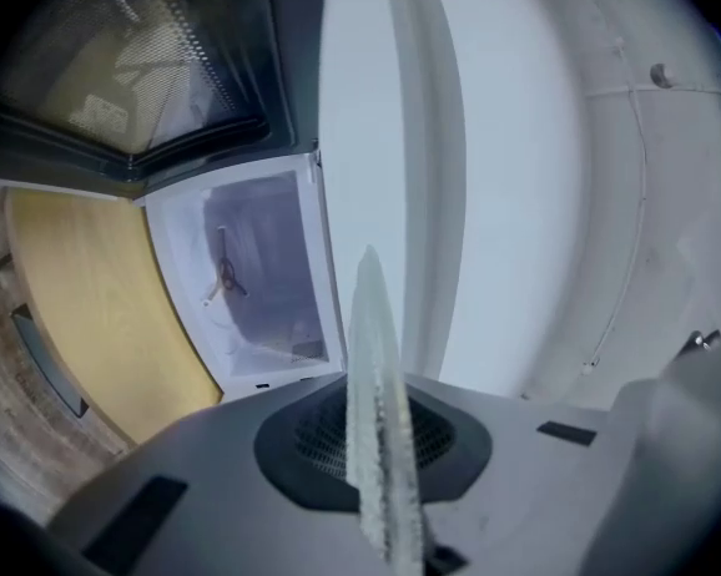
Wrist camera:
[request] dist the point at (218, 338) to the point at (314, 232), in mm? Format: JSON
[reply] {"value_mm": 243}
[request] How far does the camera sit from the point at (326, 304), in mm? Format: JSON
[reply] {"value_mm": 257}
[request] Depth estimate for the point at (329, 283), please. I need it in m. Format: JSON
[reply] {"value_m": 0.245}
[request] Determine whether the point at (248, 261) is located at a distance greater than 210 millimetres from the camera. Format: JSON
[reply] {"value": true}
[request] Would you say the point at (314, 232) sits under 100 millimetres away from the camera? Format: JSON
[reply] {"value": false}
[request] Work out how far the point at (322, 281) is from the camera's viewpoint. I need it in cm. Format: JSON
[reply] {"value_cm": 24.2}
